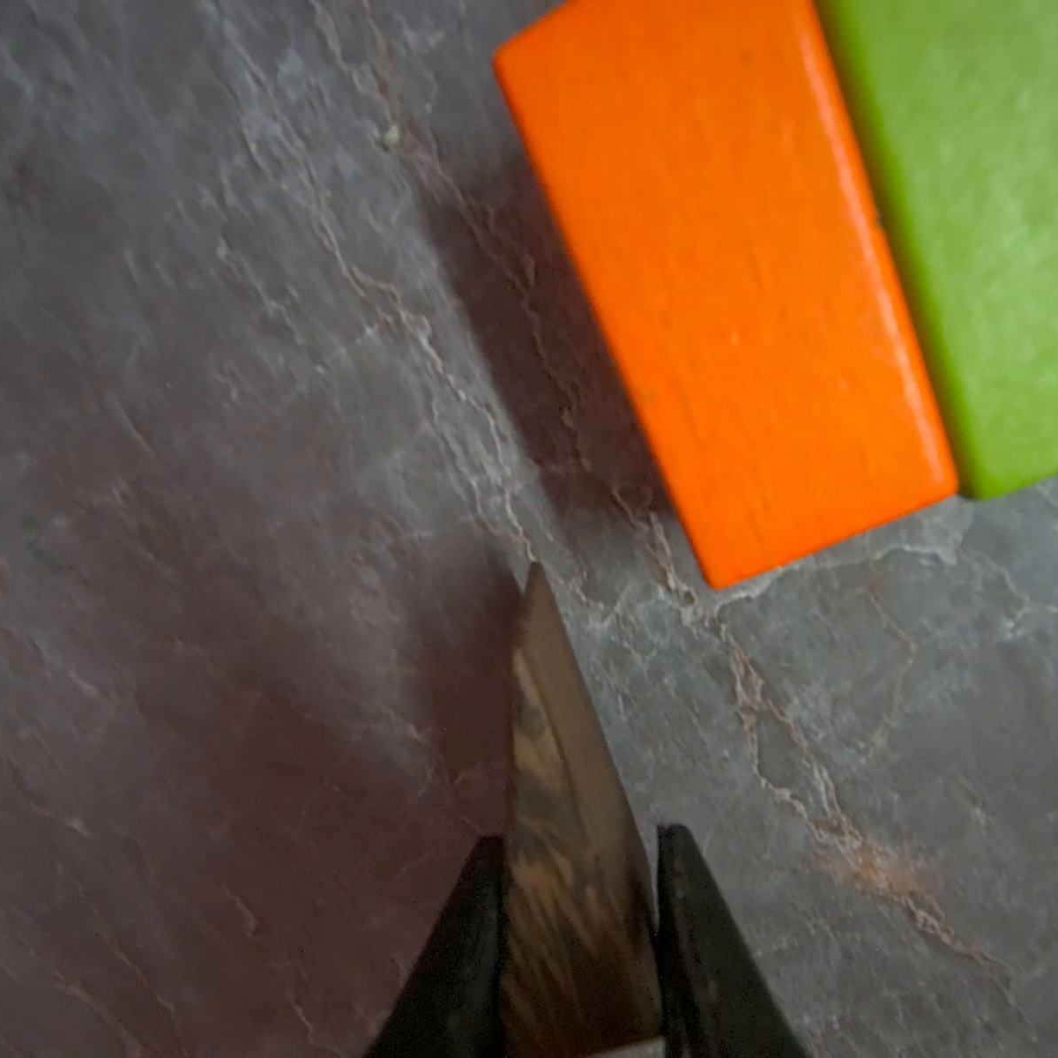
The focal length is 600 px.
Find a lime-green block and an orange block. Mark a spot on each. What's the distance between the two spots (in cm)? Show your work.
Lime-green block: pixel (1037, 115), depth: about 5.6 cm
Orange block: pixel (678, 108), depth: about 5.8 cm
Offset in the image plane: about 3.3 cm
Depth offset = 5.8 - 5.6 = 0.2 cm
Total distance = sqrt(offset in the image plane^2 + depth offset^2) = sqrt(3.3^2 + 0.2^2) = 3.3 cm
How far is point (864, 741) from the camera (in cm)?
10.9
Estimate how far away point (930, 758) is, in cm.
10.9
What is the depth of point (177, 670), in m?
0.123
